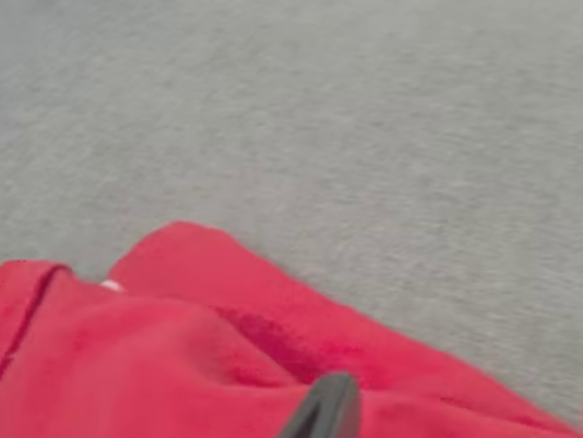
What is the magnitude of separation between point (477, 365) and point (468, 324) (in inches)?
0.55

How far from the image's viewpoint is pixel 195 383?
16.8 cm

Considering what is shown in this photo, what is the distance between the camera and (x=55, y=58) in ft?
1.190

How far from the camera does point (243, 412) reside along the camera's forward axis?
0.159m

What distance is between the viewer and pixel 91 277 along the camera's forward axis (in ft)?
0.867

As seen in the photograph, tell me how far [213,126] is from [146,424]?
157 mm

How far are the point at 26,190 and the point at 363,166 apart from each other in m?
0.129

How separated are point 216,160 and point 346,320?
0.328 ft

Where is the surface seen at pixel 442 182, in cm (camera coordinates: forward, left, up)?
(25.0, -5.3, 1.3)

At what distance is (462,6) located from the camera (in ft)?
1.062

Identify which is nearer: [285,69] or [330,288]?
[330,288]

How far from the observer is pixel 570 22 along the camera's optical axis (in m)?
0.300

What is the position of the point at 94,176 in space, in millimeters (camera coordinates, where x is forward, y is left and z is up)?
(298, 72, 15)

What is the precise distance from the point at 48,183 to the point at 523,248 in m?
0.183

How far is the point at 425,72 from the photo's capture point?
0.294 metres

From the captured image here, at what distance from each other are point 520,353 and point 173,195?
0.142m

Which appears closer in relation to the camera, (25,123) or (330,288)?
(330,288)

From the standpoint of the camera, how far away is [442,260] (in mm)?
228

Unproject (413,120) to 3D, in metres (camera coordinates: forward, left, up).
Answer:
(0.276, -0.047, 0.038)

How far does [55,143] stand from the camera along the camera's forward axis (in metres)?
0.318
